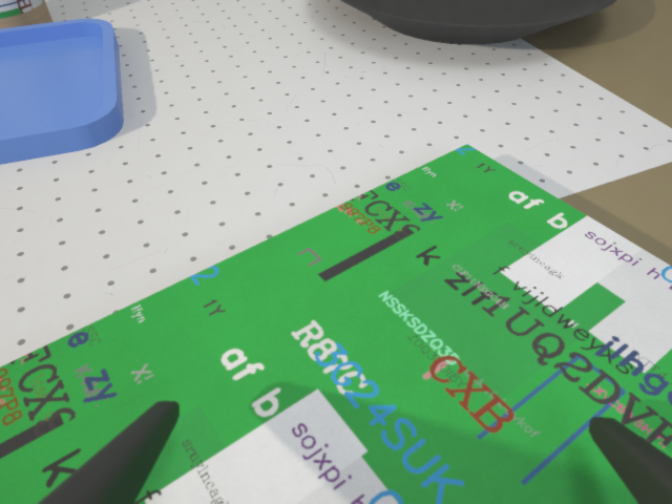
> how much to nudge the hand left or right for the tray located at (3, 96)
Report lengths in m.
My estimate is 0.18 meters left.
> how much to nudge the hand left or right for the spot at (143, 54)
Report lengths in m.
My estimate is 0.12 meters left.
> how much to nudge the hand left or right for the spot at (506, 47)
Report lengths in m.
My estimate is 0.08 meters right.
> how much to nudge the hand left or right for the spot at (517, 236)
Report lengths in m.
My estimate is 0.05 meters right.
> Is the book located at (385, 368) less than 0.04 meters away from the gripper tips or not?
yes
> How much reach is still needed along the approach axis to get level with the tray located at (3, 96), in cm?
17 centimeters along the approach axis.
